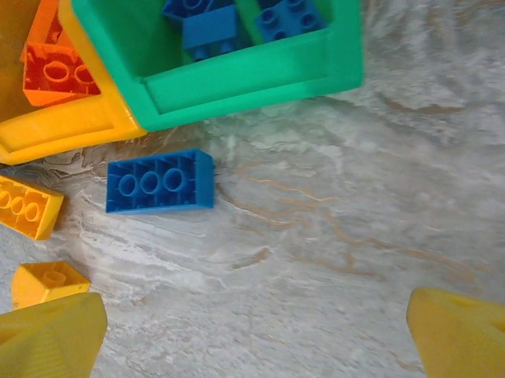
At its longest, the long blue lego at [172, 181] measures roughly 7cm.
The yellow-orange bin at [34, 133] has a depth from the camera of 19cm.
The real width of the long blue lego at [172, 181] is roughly 3cm.
